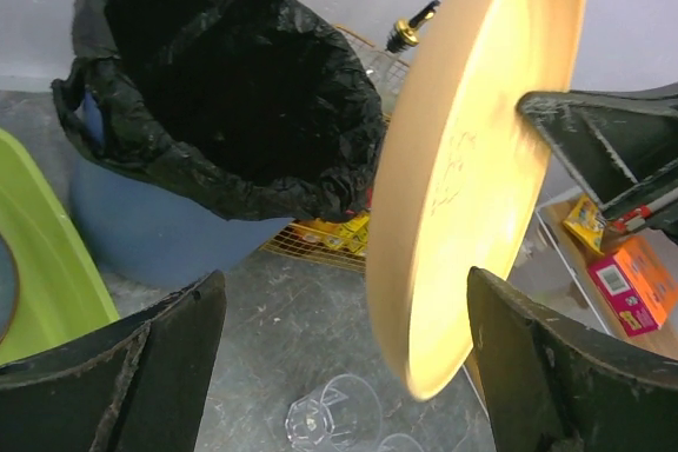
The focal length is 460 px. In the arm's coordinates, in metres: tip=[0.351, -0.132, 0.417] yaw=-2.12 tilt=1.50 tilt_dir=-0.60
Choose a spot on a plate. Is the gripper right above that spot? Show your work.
Plate: pixel (463, 166)
Spot straight below the gripper: (343, 278)
Offset right in the picture ≈ 0.070 m
Offset up in the picture ≈ 0.083 m
Picture right, in the arm's axes = (cos(yaw), sin(yaw)) = (cos(-2.12), sin(-2.12)) = (-0.522, -0.853)
Picture up, in the arm's axes = (-sin(yaw), cos(yaw)) = (0.853, -0.522)
Move = offset right × picture right + offset up × picture up = 0.070 × (-0.522, -0.853) + 0.083 × (0.853, -0.522) = (0.034, -0.103) m
New position = tip + move = (0.351, -0.132) + (0.034, -0.103) = (0.385, -0.235) m
Length of the move = √(0.034² + (-0.103)²) = 0.108 m
Lined up (within 0.02 m)? 0.108 ≥ 0.02, so no
